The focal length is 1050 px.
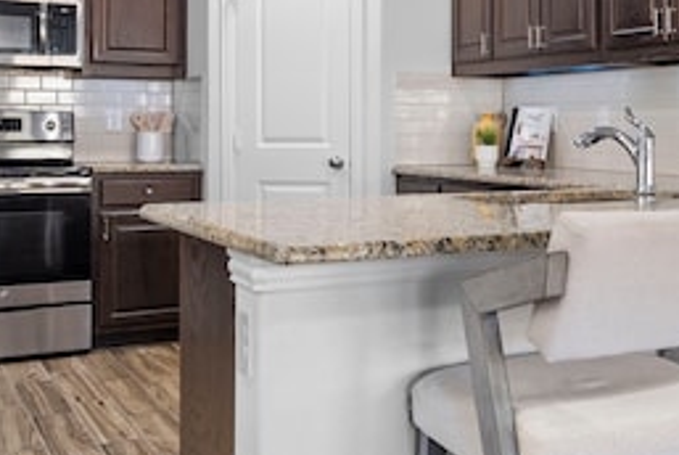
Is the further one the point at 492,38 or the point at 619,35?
the point at 492,38

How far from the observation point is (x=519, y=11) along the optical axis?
173 inches

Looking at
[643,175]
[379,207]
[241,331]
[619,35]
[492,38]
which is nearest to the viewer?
[241,331]

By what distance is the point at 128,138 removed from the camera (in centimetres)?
574

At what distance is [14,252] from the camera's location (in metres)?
5.01

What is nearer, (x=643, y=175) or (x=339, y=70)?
(x=643, y=175)

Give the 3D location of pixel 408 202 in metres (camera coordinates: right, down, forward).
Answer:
(0.17, -0.06, 2.61)

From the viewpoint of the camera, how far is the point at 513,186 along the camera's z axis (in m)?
4.02

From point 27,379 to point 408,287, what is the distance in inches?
121

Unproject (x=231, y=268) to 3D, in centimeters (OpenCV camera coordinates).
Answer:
(-19, 7, 205)

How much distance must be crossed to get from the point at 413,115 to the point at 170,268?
1373mm

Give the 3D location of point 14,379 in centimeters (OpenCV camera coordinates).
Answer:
(-131, 61, 474)

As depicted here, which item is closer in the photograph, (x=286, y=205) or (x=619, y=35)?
(x=286, y=205)

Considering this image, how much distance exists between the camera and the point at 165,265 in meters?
5.25

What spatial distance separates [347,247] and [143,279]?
3.59m

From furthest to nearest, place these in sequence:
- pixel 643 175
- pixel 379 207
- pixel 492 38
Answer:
pixel 492 38 > pixel 643 175 > pixel 379 207

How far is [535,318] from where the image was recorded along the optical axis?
1.60m

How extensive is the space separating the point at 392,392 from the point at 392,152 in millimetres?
2986

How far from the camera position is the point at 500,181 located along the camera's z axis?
4.06 metres

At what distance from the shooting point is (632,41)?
3.66m

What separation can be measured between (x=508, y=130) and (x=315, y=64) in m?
0.97

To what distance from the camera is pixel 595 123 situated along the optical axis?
446 centimetres

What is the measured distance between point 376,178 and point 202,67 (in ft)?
3.49
